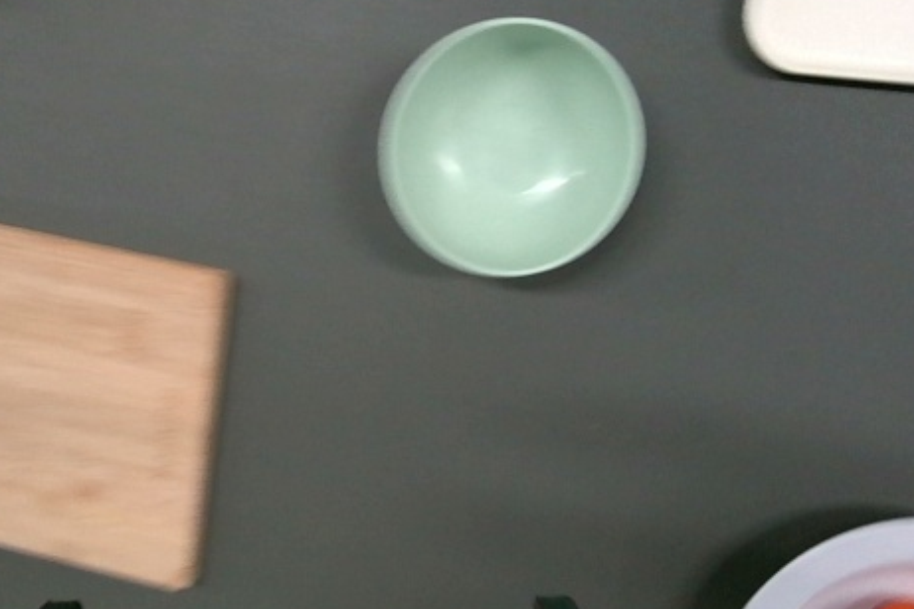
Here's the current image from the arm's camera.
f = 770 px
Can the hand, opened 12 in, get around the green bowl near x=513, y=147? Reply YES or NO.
YES
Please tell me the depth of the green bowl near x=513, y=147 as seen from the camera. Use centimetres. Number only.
45
